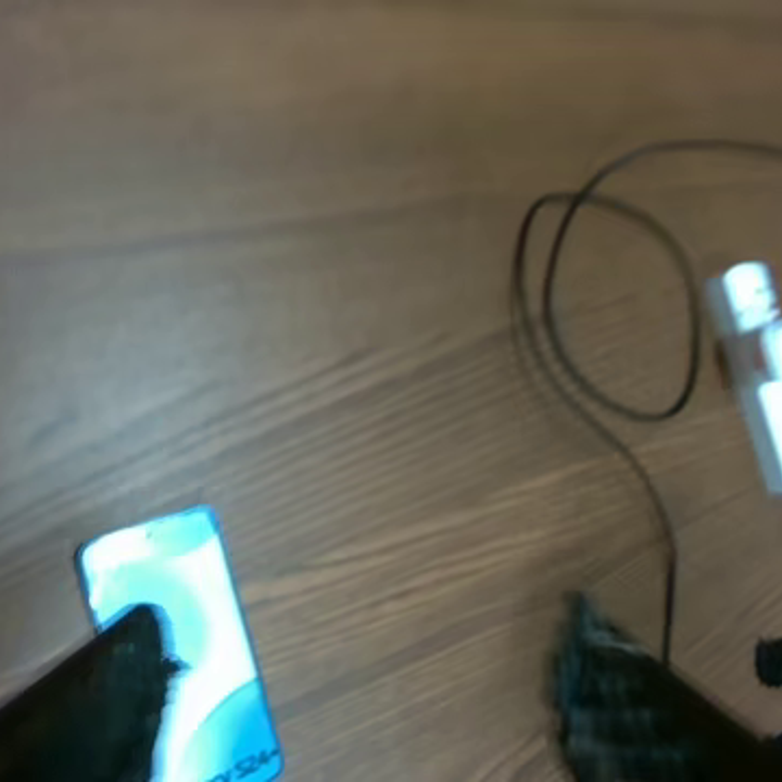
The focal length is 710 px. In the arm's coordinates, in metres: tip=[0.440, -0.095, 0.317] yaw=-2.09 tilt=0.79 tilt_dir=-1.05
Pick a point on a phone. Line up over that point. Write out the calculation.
Phone: pixel (157, 563)
Going straight down, the gripper lands at: (95, 561)
Offset right in the image ≈ 0.031 m
Offset up in the image ≈ 0.000 m
Image right, in the arm's axes = (cos(yaw), sin(yaw)) = (cos(-2.09), sin(-2.09)) = (-0.496, -0.868)
Image up, in the arm's axes = (-sin(yaw), cos(yaw)) = (0.868, -0.496)
Move = offset right × image right + offset up × image up = 0.031 × (-0.496, -0.868) + 0.000 × (0.868, -0.496) = (-0.015, -0.027) m
Goal = tip + move = (0.440, -0.095) + (-0.015, -0.027) = (0.425, -0.122) m
Distance to move = √((-0.015)² + (-0.027)²) = 0.031 m
Lined up before moving (within 0.02 m)? 0.031 ≥ 0.02, so no
